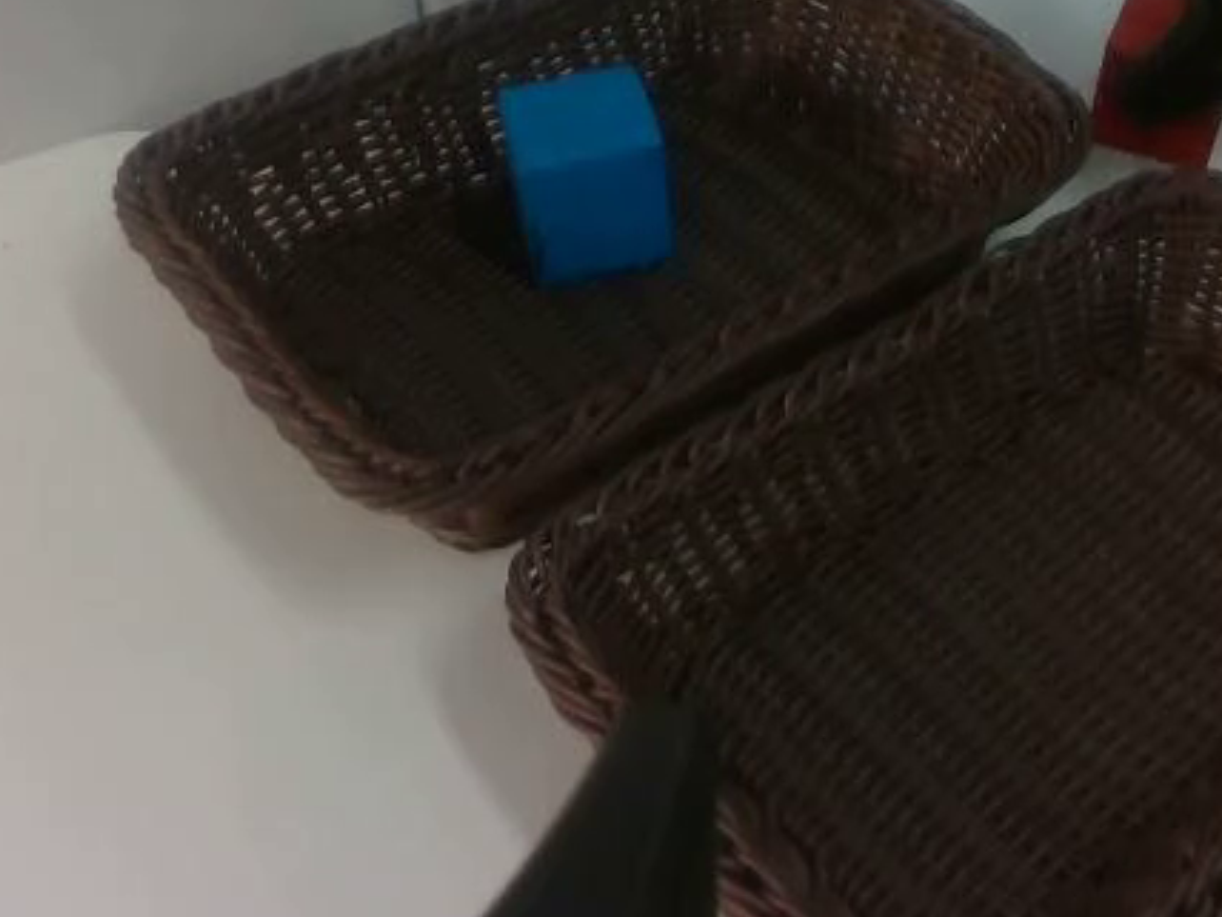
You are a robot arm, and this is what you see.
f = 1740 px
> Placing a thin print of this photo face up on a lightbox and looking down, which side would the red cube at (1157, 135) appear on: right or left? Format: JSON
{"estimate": "right"}
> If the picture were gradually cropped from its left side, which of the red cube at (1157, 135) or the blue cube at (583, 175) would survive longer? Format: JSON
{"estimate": "the red cube"}
